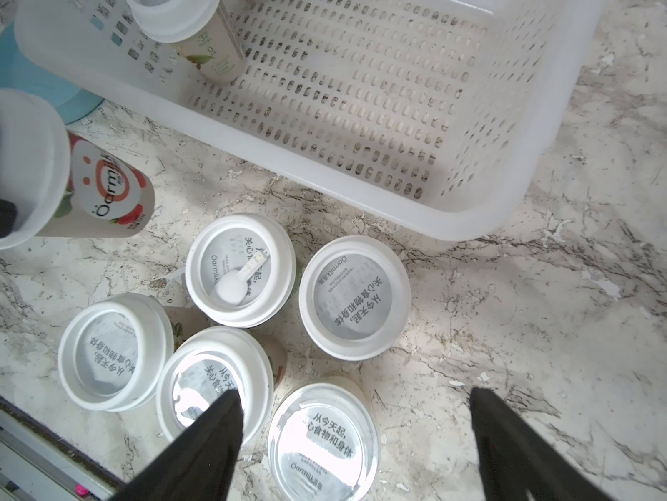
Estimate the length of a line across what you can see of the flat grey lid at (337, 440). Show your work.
Physical span ≈ 6.9 cm
Edges: (267, 440), (378, 440)
Span in pixels = 378 - 267 = 111 px
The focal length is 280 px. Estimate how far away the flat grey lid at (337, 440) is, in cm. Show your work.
Distance from the camera = focal length · physical span / span in pixels = 280 · 6.9 / 111 = 17.4 cm
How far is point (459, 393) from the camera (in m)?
0.225
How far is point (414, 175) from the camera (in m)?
0.252
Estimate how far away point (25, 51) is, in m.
0.183
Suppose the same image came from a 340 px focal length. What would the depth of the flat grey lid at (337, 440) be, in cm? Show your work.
Distance from the camera = focal length · physical span / span in pixels = 340 · 6.9 / 111 = 21.1 cm
